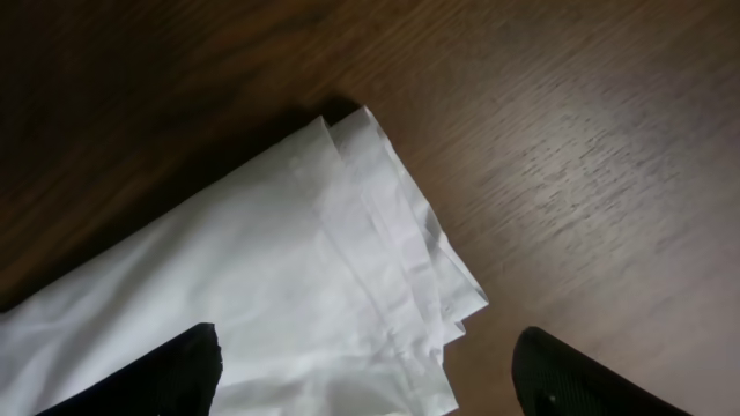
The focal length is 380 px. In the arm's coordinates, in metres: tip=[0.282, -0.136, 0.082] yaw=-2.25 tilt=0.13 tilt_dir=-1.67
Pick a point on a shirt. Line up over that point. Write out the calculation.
Shirt: pixel (346, 266)
Spot straight below the gripper: (350, 229)
Offset right in the image: about -0.002 m
Offset up in the image: about -0.018 m
Image right, in the arm's axes = (cos(yaw), sin(yaw)) = (cos(-2.25), sin(-2.25)) = (-0.628, -0.778)
Image up, in the arm's axes = (-sin(yaw), cos(yaw)) = (0.778, -0.628)
Move = offset right * image right + offset up * image up = -0.002 * (-0.628, -0.778) + (-0.018) * (0.778, -0.628) = (-0.013, 0.013) m
New position = tip + move = (0.282, -0.136) + (-0.013, 0.013) = (0.269, -0.123) m
Length of the move = sqrt((-0.013)^2 + 0.013^2) = 0.018 m
Lined up before moving (within 0.02 m)? 0.018 < 0.02, so yes
